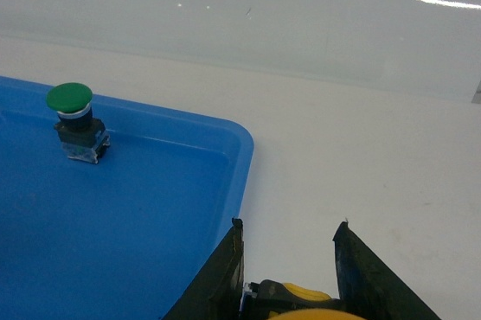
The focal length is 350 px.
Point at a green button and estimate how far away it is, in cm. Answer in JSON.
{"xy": [71, 97], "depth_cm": 29.8}
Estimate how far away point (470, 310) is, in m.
0.294
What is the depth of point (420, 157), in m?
0.419
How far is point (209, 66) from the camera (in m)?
0.498
